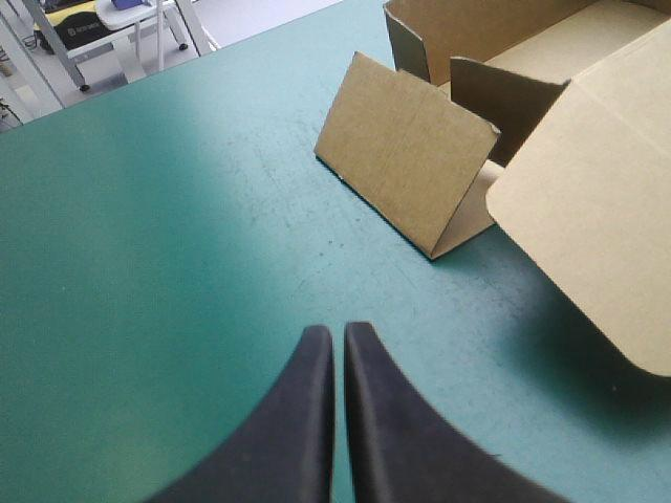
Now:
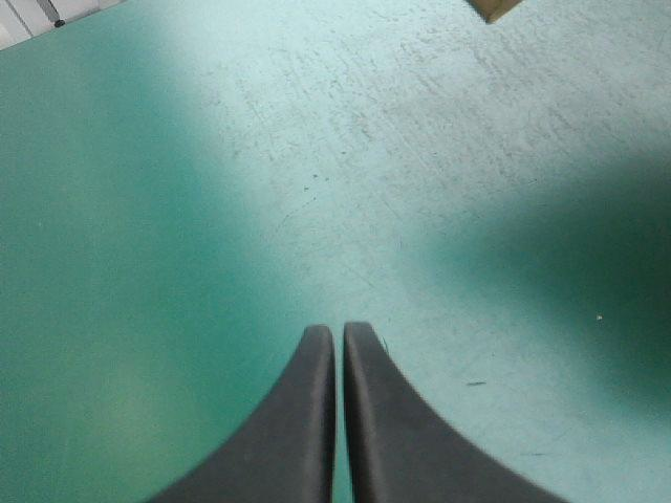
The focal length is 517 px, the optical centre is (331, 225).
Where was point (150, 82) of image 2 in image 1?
[174, 151]
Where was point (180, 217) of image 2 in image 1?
[200, 282]
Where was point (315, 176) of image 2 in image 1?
[330, 242]
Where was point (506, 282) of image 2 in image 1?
[520, 350]
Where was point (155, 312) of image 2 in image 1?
[174, 378]
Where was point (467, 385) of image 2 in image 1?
hidden
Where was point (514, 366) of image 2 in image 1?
[531, 437]
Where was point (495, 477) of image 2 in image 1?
on the gripper
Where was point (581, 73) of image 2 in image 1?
hidden
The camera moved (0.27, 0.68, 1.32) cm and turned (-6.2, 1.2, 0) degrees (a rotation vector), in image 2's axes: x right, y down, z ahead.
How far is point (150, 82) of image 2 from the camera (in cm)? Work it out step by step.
Same point in image 1: (174, 151)
Lens distortion: small
Without the rotation = (174, 151) rotated by (6.2, -1.2, 0) degrees = (159, 92)
Parallax in y = 92 - 82 = 10 px
Pixels from centre = 92 - 225 = -133 px
Depth = (focal length · move down - pixels from centre · move ahead) / parallax = (517 · 0.68 - (-133) · 1.32) / 10 = (351.56 - (-175.56)) / 10 = 527.12 / 10 = 52.7 cm
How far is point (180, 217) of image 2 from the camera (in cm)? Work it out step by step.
Same point in image 1: (200, 282)
Lens distortion: small
Without the rotation = (200, 282) rotated by (6.2, -1.2, 0) degrees = (189, 226)
Parallax in x = 189 - 180 = 9 px, too small to triangulate
Depth by eye ≈ 39.5 cm
